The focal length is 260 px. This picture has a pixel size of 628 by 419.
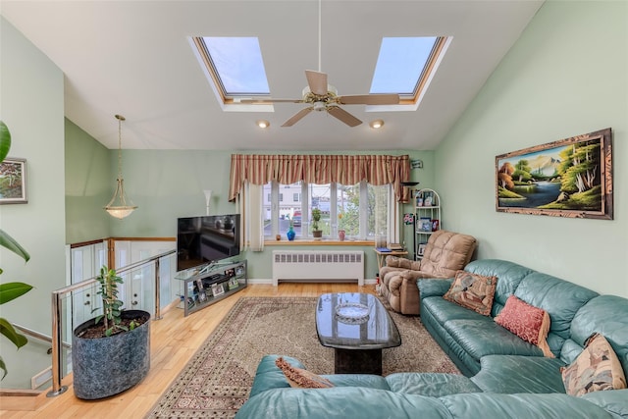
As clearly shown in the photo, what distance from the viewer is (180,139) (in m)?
4.33

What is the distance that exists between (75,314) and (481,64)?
17.1 ft

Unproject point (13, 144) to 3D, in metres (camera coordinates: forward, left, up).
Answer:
(2.47, 2.88, 0.62)

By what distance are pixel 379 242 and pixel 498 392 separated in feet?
10.3

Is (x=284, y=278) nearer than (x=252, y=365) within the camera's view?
No

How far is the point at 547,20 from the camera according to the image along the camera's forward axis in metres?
2.34

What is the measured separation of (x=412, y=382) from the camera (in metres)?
1.57

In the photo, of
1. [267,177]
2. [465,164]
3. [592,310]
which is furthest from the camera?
[267,177]

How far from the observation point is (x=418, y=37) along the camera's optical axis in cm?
271

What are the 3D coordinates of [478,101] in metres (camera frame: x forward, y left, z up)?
(3.36, -2.14, 1.40)

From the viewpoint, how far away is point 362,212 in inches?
192

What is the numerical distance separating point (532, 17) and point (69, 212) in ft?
20.6

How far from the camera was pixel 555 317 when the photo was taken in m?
1.91

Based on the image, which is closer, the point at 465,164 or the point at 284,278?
the point at 465,164

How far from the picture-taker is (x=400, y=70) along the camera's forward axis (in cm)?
329

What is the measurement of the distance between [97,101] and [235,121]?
1.75 m

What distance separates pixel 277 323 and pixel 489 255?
278 centimetres

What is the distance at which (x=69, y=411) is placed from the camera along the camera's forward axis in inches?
72.9

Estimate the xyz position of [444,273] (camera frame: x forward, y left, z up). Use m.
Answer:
(3.30, -1.67, -0.81)

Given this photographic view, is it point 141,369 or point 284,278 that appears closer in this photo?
point 141,369

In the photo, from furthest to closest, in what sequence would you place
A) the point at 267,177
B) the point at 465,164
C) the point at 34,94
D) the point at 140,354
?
the point at 267,177
the point at 465,164
the point at 34,94
the point at 140,354

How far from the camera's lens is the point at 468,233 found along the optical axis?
3.71 metres

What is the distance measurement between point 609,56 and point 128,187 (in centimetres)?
622
